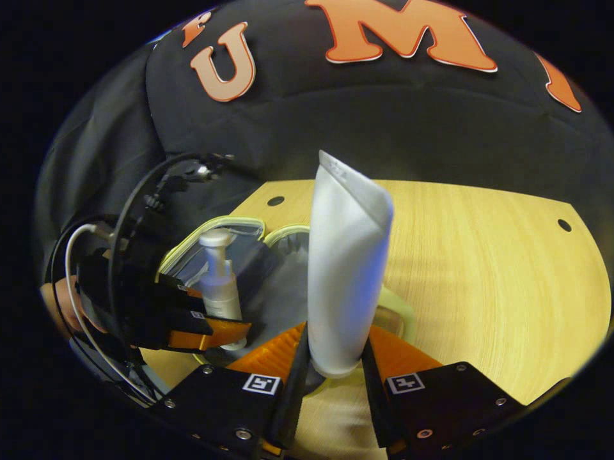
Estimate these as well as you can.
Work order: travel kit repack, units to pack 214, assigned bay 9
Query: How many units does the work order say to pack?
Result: 214 units
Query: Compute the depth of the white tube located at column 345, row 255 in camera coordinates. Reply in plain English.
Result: It's about 0.077m away.
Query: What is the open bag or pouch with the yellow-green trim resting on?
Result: It is resting on a light wooden table.
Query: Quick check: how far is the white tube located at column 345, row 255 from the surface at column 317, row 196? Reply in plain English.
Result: The distance is about 0.033m.
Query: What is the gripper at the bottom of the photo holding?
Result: It is holding a white squeeze tube between its two orange fingers.
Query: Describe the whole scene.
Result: A wide-angle camera looks over a light wooden table with an open grey pouch trimmed in yellow-green. Two grippers with orange fingers are at work, and cables run along the left side. Behind the table hangs a black cloth with large orange letters on it.
